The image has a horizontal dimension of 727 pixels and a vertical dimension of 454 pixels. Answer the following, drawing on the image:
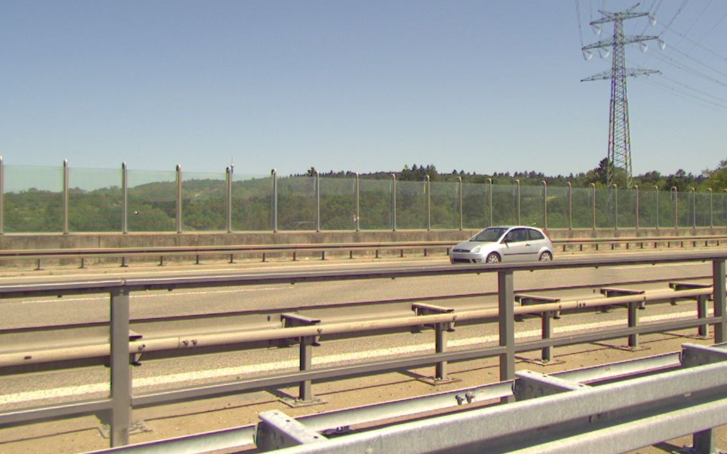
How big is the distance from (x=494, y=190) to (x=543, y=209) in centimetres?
372

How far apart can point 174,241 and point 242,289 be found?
11.0 m

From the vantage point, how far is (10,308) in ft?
33.5

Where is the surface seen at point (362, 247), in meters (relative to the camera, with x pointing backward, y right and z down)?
(-28.02, -0.06, 0.85)

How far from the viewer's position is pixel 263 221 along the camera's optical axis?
25.6m

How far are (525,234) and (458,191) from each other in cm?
912

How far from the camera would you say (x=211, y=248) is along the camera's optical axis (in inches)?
905

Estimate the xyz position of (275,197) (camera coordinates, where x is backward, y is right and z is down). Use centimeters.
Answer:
(-2568, -360, -115)

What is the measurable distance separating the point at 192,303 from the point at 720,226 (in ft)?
141

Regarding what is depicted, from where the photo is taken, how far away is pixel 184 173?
2359cm

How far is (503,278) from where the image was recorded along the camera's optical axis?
1601 centimetres

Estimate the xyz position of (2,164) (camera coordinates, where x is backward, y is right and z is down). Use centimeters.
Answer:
(-2030, -1198, -199)

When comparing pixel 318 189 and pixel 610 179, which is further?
pixel 610 179

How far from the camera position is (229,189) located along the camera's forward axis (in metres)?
24.9

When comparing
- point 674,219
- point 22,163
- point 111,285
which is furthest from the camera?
point 674,219

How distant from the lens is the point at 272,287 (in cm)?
1425

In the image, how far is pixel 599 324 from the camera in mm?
8918

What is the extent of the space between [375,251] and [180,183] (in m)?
8.75

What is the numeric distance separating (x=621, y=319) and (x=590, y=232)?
27.0m

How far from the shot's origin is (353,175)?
27.9 metres

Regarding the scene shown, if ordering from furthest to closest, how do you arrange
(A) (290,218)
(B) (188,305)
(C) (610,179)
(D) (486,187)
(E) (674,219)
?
(E) (674,219) > (C) (610,179) > (D) (486,187) > (A) (290,218) > (B) (188,305)

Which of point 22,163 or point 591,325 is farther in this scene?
point 22,163

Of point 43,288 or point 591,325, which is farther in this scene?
point 43,288
